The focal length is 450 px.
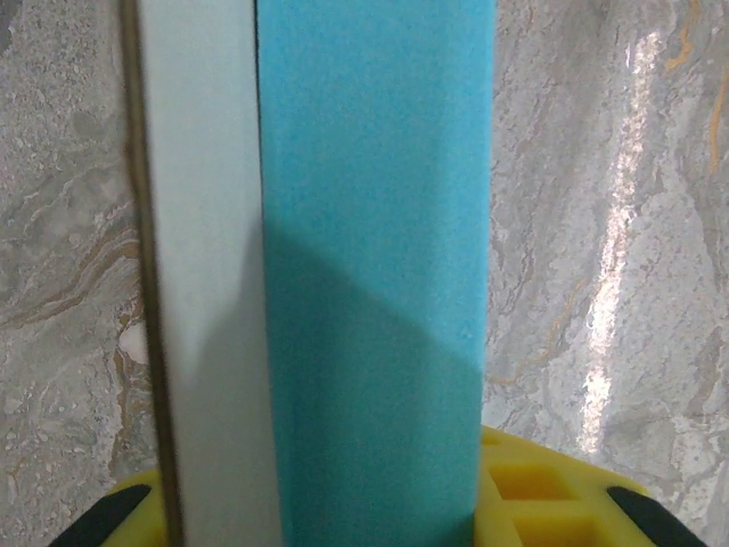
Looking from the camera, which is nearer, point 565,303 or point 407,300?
point 407,300

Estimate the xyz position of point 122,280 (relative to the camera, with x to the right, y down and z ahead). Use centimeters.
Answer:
(-11.1, 0.3, 19.9)

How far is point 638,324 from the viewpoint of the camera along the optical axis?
17.6 cm

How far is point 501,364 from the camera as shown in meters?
0.18

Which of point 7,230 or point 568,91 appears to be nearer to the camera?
point 568,91

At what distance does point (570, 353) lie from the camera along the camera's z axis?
180 mm

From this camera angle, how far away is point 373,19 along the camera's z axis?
53mm

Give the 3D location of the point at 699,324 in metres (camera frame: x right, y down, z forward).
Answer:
(0.129, 0.020, 0.173)

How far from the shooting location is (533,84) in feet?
0.56

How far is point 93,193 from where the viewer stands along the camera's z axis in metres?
0.20

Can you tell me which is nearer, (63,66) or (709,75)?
(709,75)

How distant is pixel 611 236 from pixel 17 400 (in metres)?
0.28

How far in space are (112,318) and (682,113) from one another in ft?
0.82

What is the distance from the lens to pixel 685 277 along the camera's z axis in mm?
172

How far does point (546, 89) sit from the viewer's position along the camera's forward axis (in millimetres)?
169

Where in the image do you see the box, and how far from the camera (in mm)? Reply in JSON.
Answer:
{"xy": [376, 286], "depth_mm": 54}

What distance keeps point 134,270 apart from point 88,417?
0.08m

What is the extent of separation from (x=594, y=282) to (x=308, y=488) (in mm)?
155
